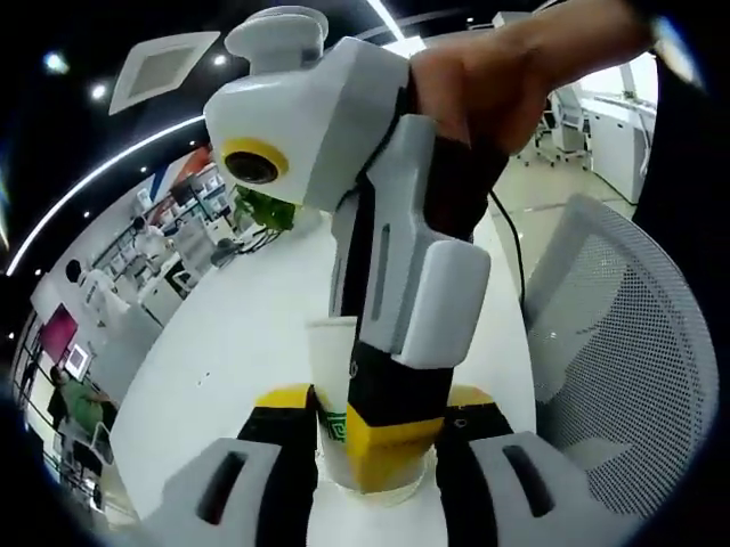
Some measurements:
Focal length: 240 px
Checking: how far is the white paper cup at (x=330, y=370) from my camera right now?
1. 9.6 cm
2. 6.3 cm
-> 1. 9.6 cm
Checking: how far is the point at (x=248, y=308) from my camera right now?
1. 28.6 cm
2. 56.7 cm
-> 2. 56.7 cm
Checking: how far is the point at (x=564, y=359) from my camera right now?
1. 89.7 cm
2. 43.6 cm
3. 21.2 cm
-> 3. 21.2 cm
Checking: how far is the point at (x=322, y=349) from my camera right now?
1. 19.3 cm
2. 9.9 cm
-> 2. 9.9 cm
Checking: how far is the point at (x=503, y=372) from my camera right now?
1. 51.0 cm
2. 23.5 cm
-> 2. 23.5 cm
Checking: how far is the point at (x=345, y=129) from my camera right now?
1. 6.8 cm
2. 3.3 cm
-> 1. 6.8 cm
